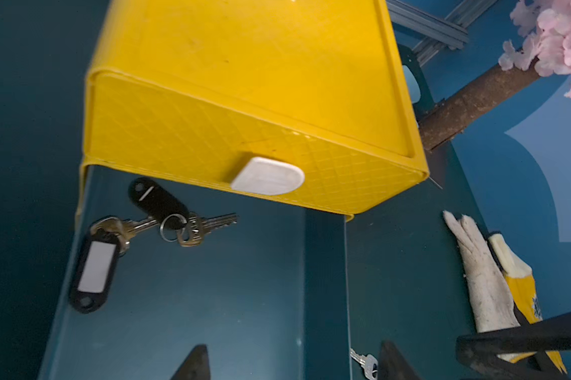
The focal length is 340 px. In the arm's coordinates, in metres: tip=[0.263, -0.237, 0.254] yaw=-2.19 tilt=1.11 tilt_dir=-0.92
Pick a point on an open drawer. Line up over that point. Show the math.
Open drawer: pixel (183, 308)
Where the gripper would land: (159, 358)
Offset right in the image ≈ 0.009 m
Offset up in the image ≈ 0.029 m
Image right, in the arm's axes = (cos(yaw), sin(yaw)) = (cos(-2.19), sin(-2.19)) = (-0.580, -0.814)
Image up, in the arm's axes = (-sin(yaw), cos(yaw)) = (0.814, -0.580)
Move = offset right × image right + offset up × image up = 0.009 × (-0.580, -0.814) + 0.029 × (0.814, -0.580) = (0.018, -0.024) m
New position = tip + move = (0.263, -0.237) + (0.018, -0.024) = (0.281, -0.261) m
Length of the move = √(0.018² + (-0.024)²) = 0.030 m
Lined up to begin with (within 0.02 m)? 0.030 ≥ 0.02, so no
